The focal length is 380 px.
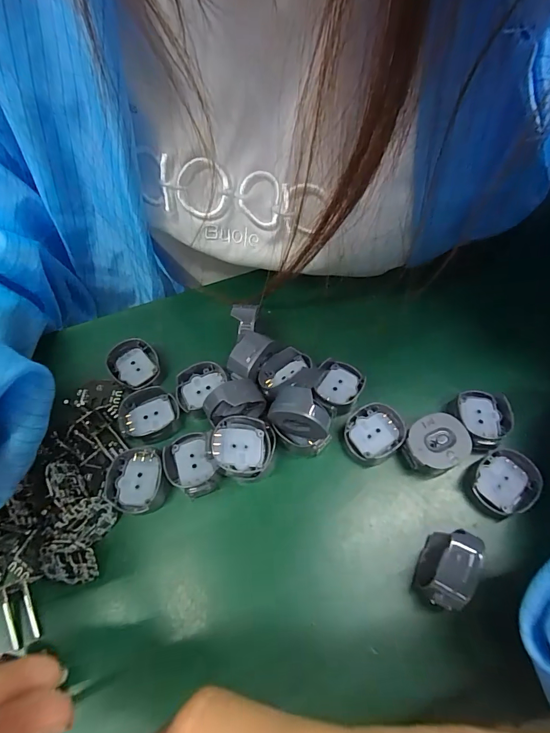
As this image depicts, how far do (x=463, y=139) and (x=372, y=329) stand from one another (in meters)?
0.11

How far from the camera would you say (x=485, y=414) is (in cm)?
18.4

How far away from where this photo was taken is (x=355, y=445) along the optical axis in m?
0.18

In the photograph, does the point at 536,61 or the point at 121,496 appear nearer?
the point at 536,61

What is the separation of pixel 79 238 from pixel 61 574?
0.597ft

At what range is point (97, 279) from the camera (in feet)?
0.88

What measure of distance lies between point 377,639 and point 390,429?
177 millimetres

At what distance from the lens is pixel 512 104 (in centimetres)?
11.6

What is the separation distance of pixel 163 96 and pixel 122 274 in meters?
0.12

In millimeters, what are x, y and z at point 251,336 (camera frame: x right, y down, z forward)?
(-12, -15, 192)

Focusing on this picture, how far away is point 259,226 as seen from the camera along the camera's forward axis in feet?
0.67

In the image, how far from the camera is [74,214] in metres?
0.22

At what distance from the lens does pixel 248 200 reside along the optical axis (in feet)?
0.65

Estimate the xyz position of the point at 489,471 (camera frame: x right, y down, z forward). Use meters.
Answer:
(0.098, 0.048, 0.171)

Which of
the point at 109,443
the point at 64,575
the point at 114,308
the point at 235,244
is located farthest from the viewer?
the point at 114,308

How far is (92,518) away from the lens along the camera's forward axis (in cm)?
16.5

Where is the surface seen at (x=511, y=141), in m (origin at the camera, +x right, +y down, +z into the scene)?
(0.080, -0.076, 0.127)

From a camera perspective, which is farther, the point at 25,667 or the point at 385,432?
the point at 385,432

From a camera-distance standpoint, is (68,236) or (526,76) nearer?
(526,76)

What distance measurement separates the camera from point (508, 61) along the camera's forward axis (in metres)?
0.11

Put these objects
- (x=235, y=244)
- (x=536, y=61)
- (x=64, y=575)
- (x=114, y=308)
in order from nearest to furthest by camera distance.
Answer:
(x=536, y=61)
(x=64, y=575)
(x=235, y=244)
(x=114, y=308)

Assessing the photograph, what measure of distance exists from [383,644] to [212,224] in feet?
0.96

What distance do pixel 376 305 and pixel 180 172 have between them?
131 millimetres
